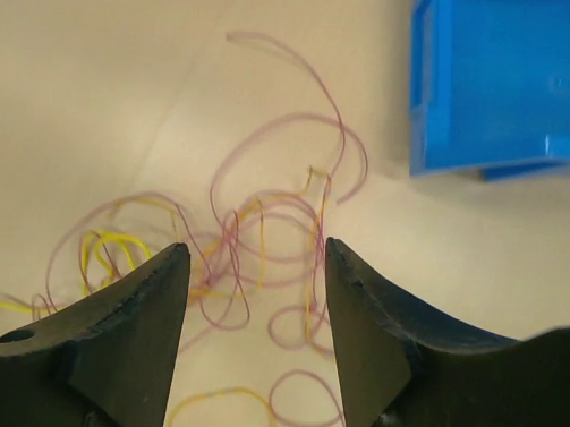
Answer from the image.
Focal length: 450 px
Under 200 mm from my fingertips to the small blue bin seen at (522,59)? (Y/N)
N

